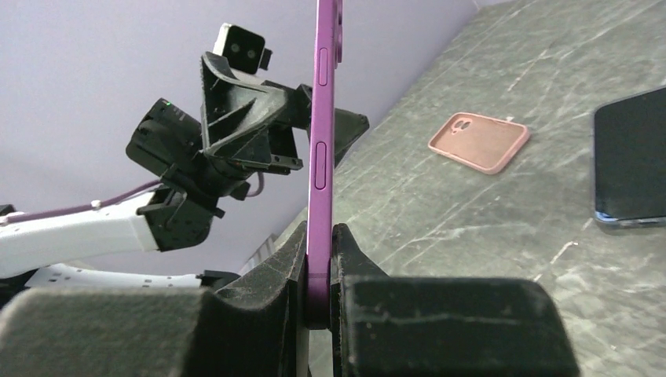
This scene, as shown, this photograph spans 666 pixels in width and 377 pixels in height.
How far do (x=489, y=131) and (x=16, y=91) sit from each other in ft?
2.535

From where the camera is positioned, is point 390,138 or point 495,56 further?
point 390,138

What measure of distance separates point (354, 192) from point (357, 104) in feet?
0.728

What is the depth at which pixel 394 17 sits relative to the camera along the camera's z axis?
0.727m

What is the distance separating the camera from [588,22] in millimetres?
472

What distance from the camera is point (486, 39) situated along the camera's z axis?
64.6 centimetres

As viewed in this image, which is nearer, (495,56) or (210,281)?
(210,281)

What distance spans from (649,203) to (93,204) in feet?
1.792

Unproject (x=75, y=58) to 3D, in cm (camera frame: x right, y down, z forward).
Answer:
(-45.6, -22.2, 58.3)

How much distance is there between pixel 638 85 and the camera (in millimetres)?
359

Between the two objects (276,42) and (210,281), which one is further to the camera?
(276,42)

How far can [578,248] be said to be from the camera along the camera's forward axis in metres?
0.303

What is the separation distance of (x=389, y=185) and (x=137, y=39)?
0.514 m

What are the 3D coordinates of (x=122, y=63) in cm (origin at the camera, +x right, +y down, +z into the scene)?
(-38.9, -22.1, 60.4)

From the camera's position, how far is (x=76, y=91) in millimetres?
598

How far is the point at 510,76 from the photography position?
1.722 feet

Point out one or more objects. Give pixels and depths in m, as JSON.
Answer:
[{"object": "purple phone", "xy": [323, 110], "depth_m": 0.122}]

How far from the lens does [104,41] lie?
58.6cm
